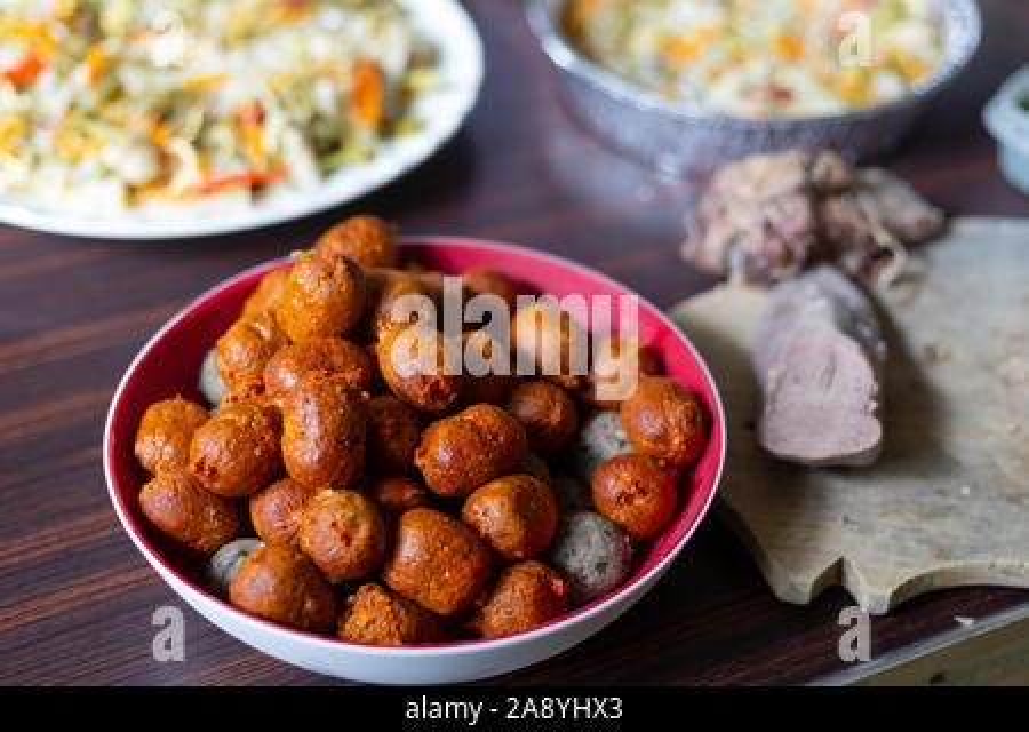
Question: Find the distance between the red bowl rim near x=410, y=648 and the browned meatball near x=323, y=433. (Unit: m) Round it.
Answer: 0.08 m

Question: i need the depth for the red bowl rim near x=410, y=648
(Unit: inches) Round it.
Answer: 21 in

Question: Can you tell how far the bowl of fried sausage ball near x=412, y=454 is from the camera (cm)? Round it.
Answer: 57 cm

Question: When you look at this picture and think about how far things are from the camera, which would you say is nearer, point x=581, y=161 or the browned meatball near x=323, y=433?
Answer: the browned meatball near x=323, y=433

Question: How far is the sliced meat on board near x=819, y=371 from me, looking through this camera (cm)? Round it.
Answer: 67 cm

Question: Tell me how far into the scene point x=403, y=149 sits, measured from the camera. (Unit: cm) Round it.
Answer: 82 cm

